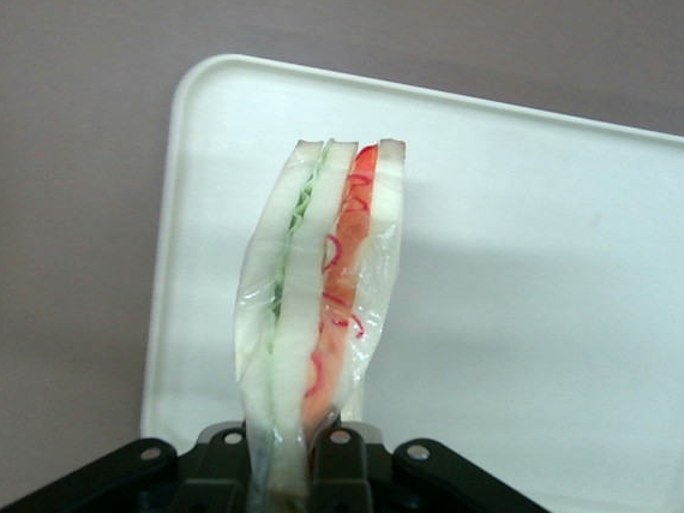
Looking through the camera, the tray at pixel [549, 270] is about 29 cm away.
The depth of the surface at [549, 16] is 27 cm.
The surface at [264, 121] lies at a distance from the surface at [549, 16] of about 17 cm.
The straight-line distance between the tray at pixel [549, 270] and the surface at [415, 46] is 16 cm.
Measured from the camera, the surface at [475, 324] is 30 cm away.
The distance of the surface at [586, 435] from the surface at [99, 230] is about 35 cm.
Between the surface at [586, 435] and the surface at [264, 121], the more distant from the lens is the surface at [586, 435].
